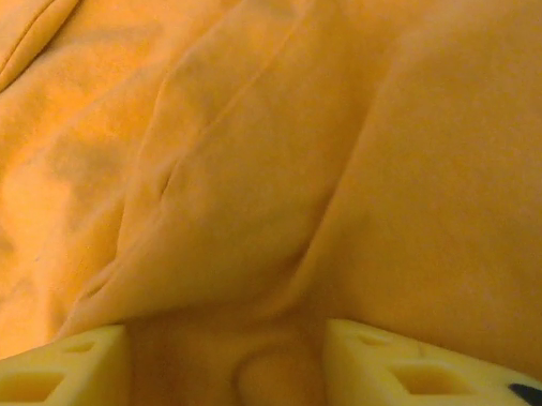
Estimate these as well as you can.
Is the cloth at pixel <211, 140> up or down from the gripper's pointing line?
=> Shift up.
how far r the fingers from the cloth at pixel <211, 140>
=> 0.046 m away.
